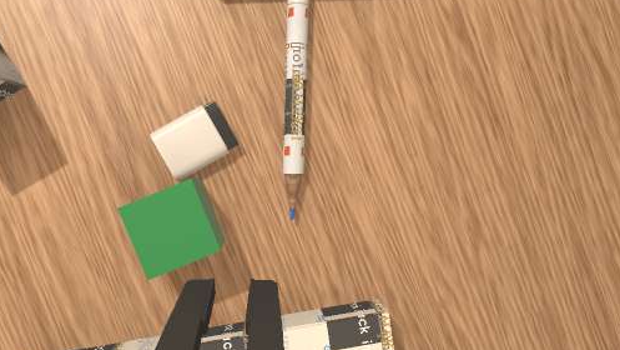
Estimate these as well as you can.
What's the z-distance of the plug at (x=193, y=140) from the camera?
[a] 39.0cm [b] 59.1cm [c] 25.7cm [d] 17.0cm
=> c
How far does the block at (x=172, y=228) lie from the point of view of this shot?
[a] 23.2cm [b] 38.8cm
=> a
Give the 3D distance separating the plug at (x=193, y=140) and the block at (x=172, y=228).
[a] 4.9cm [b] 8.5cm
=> a
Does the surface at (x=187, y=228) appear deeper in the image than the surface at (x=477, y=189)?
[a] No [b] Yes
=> a
